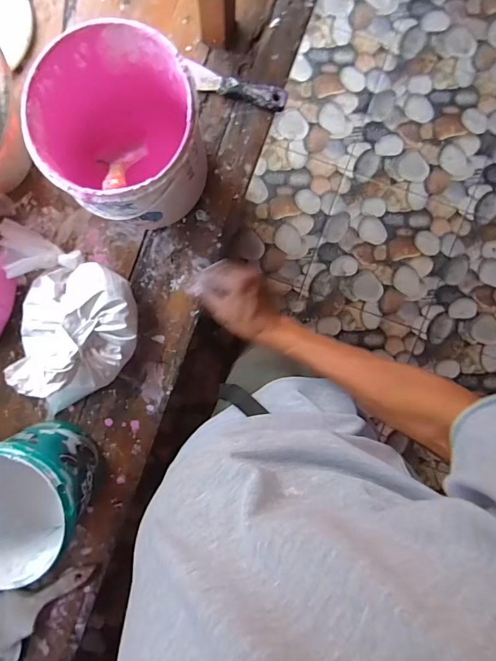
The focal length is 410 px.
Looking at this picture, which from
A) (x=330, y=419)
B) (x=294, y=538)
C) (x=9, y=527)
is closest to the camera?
(x=294, y=538)

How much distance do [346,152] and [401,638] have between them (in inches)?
54.17

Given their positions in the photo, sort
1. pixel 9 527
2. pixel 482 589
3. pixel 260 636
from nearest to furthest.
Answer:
pixel 482 589
pixel 260 636
pixel 9 527

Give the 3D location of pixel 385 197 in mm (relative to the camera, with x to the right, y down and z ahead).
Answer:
(438, -431, 1363)

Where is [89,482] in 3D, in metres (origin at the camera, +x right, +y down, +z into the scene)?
(-0.224, 0.211, 0.561)

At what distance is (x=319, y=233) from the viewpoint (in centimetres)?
135.5

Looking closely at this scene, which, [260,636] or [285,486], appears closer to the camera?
[260,636]

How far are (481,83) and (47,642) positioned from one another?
71.17 inches

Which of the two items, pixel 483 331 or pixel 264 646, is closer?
pixel 264 646

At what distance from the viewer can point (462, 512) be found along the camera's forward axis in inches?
9.31

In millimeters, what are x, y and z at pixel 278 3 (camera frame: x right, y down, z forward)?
(42, -480, 594)

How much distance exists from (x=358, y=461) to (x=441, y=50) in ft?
4.91

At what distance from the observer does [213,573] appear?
0.917ft

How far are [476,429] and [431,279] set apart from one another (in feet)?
3.85

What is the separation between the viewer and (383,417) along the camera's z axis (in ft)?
1.46

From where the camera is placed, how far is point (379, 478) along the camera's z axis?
350mm

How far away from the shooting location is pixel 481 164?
1.36 metres

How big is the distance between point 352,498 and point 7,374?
40.9 centimetres

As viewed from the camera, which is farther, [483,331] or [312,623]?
[483,331]

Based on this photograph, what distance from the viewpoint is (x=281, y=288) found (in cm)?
137.3

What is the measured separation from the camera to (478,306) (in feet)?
4.60

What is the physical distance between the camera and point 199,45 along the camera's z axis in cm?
59.1

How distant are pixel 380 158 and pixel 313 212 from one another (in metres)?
0.27
